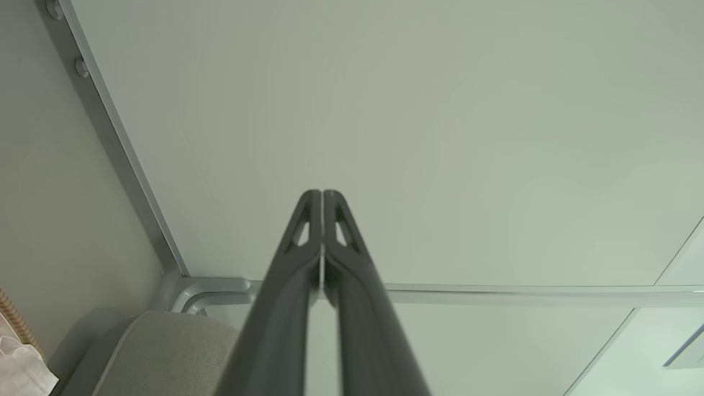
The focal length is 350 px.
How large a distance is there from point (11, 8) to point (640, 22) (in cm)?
92.3

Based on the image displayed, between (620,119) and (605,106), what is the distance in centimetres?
4.0

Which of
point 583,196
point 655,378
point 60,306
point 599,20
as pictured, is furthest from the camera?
point 655,378

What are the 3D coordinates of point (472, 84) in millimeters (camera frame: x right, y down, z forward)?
(192, -182, 569)

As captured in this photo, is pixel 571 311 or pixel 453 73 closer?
pixel 453 73

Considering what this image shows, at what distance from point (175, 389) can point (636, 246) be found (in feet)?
3.07

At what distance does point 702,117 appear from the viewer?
1.934ft

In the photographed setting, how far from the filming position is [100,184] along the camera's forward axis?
2.164ft

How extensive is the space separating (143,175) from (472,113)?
65.2cm

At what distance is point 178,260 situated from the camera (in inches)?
33.87

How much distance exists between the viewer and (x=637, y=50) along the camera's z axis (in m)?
0.53

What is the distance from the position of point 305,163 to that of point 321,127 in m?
0.09

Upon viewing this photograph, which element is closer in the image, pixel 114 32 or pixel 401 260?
pixel 114 32

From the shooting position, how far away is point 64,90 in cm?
55.9

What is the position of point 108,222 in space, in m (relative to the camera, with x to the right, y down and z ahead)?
(-0.511, 0.052, 0.684)

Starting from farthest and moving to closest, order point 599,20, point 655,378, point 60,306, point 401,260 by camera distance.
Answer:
point 655,378 > point 401,260 > point 60,306 > point 599,20

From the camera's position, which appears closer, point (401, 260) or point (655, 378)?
point (401, 260)

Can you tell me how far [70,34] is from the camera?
56.3 cm

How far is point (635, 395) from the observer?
1.22 m

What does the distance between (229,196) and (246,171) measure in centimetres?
8.3

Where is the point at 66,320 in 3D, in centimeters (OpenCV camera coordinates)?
(-51.3, 22.3, 57.8)

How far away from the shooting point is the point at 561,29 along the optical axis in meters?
0.51

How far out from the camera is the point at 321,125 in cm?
62.3
